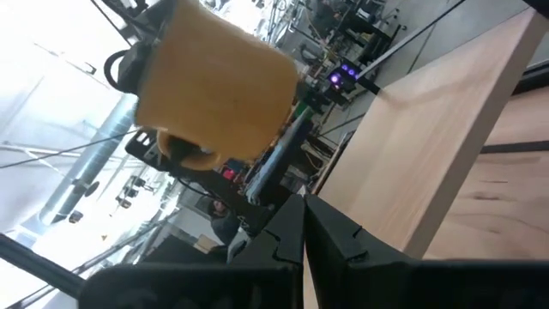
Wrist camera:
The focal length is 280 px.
additional distance the spot at (120, 197) beyond the spot at (27, 287):
0.90 m
real distance the spot at (27, 287) to the spot at (40, 113):
2.08 m
less depth (the spot at (271, 178) vs the spot at (31, 80)):
the spot at (271, 178)
camera depth of the spot at (98, 89):
3.53 m
